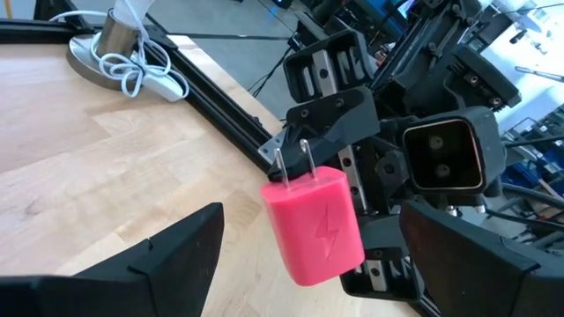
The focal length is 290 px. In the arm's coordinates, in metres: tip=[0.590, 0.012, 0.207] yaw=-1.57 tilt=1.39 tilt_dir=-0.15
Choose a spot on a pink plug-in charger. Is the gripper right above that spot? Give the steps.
Pink plug-in charger: at (308, 202)
Going straight down, the gripper lands at: (309, 212)
Error right in the image ≈ -0.001 m
Error up in the image ≈ 0.002 m
Image right, in the arm's axes = (cos(yaw), sin(yaw)) = (cos(-1.57), sin(-1.57)) = (0.001, -1.000)
Image up, in the arm's axes = (-sin(yaw), cos(yaw)) = (1.000, 0.001)
Move = error right · image right + error up · image up = -0.001 · (0.001, -1.000) + 0.002 · (1.000, 0.001) = (0.002, 0.001) m
Goal = tip + move = (0.590, 0.012) + (0.002, 0.001) = (0.592, 0.013) m
Length of the move = √(0.002² + 0.001²) = 0.002 m
Lined up (within 0.02 m)? 0.002 < 0.02, so yes
